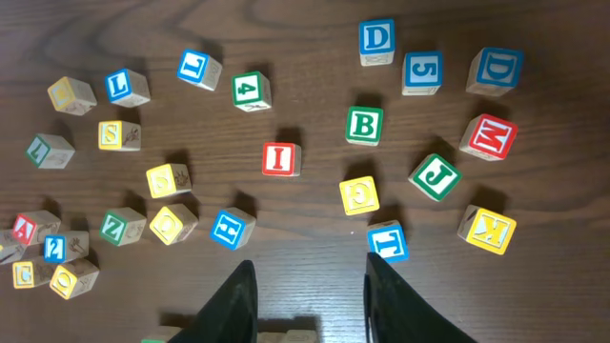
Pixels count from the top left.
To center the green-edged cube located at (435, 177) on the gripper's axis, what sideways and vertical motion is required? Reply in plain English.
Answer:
Shift 11.1cm right and 4.3cm down.
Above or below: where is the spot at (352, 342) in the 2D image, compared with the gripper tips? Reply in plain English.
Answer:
The spot at (352, 342) appears below the gripper tips in the 2D image.
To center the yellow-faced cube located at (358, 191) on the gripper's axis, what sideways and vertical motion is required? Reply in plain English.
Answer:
Shift 4.9cm right and 6.0cm down.
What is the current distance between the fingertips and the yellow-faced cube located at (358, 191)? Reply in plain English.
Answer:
Roughly 18.6cm.
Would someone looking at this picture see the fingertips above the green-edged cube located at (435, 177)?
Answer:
No.
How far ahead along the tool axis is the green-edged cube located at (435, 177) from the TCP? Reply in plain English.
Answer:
Roughly 16.3cm.
